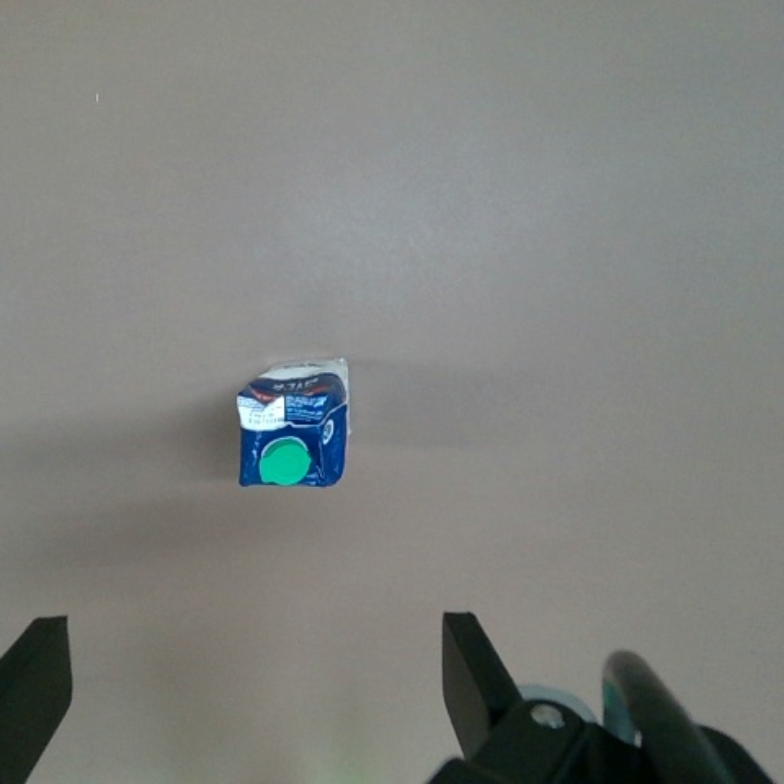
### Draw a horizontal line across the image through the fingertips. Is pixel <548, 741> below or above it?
Below.

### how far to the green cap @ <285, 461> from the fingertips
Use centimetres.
~26.1 cm.

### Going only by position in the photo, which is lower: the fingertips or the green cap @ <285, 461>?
The fingertips.

